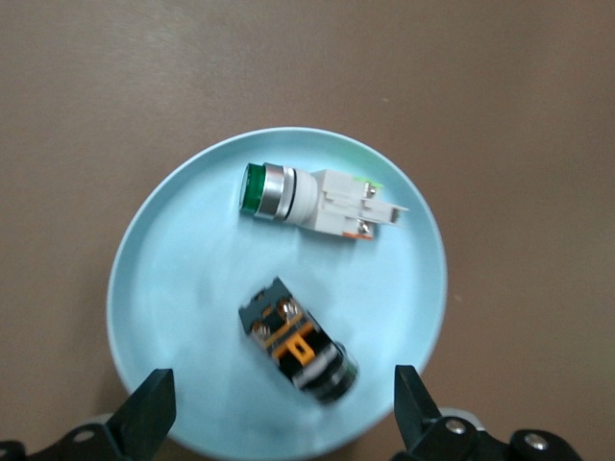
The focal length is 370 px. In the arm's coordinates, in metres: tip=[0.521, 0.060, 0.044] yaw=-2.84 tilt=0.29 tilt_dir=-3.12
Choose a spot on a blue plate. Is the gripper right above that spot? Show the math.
Blue plate: pixel (193, 259)
Where the gripper would land: (278, 356)
Error right in the picture: about -0.037 m
Error up in the picture: about 0.045 m
Picture right, in the arm's axes = (cos(yaw), sin(yaw)) = (cos(-2.84), sin(-2.84)) = (-0.955, -0.297)
Picture up, in the arm's axes = (-sin(yaw), cos(yaw)) = (0.297, -0.955)
Move = error right * picture right + error up * picture up = -0.037 * (-0.955, -0.297) + 0.045 * (0.297, -0.955) = (0.049, -0.032) m
Target = tip + move = (0.521, 0.060) + (0.049, -0.032) = (0.570, 0.028) m
Distance to move = sqrt(0.049^2 + (-0.032)^2) = 0.059 m
Lined up (within 0.02 m)? 0.059 >= 0.02, so no
